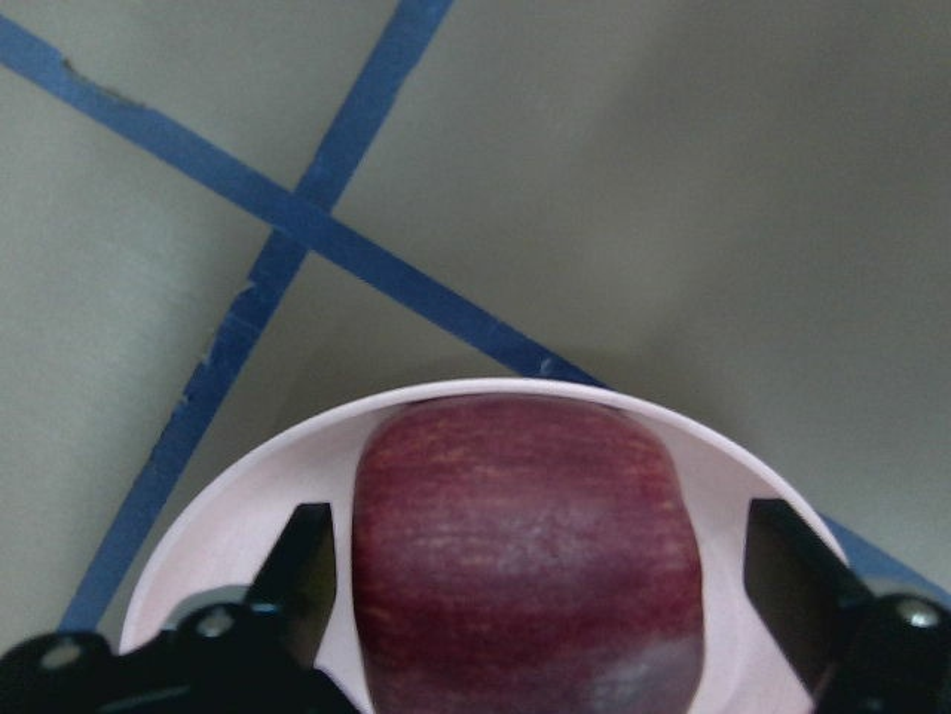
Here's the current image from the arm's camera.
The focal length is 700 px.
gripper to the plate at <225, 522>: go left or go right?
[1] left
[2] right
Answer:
1
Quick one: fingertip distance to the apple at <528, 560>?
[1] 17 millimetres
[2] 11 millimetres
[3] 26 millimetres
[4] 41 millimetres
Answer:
4
